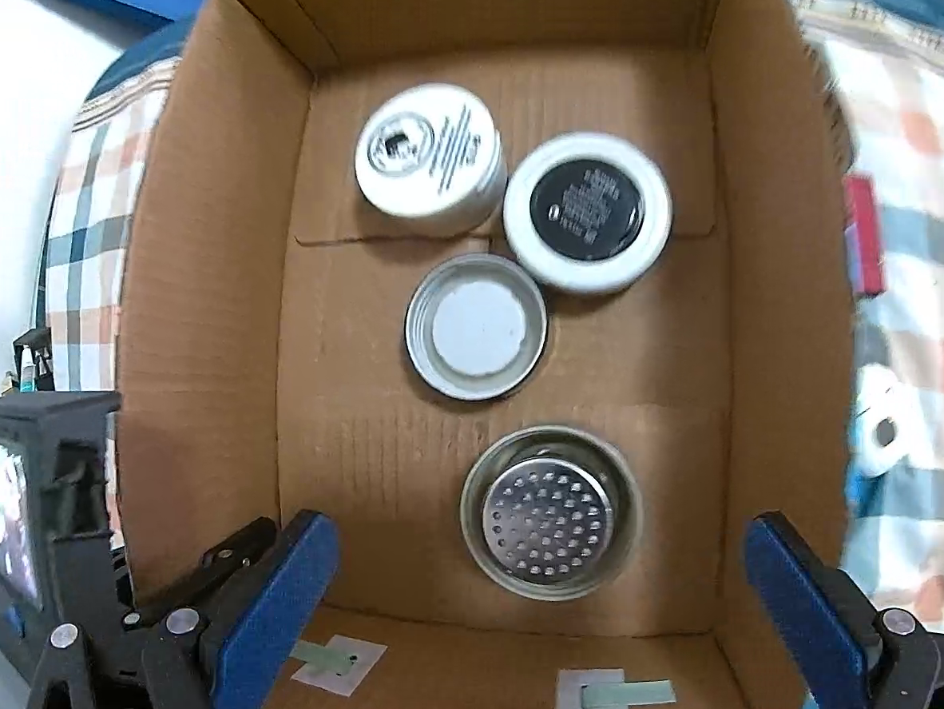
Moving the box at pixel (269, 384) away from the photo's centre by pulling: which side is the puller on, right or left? Left
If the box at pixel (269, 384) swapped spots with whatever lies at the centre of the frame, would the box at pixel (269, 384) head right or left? Right
